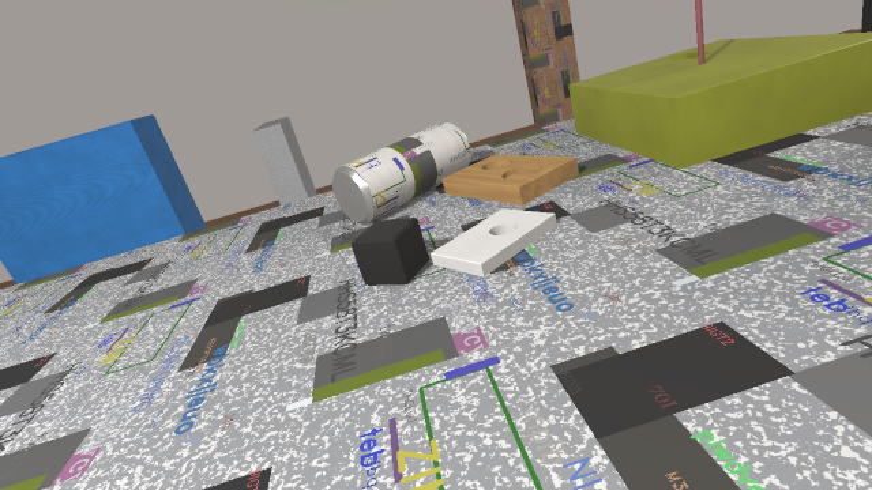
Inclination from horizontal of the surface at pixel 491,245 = 1 degree
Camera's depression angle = 22 degrees
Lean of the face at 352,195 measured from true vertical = 0 degrees
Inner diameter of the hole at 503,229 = 0.7 inches
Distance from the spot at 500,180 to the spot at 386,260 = 5.5 inches
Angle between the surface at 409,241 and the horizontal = 90 degrees
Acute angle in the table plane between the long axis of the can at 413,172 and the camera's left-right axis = 45 degrees
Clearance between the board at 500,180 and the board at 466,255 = 1.0 inches
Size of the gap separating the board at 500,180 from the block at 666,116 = 2.1 inches
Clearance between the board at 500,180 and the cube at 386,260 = 3.7 inches
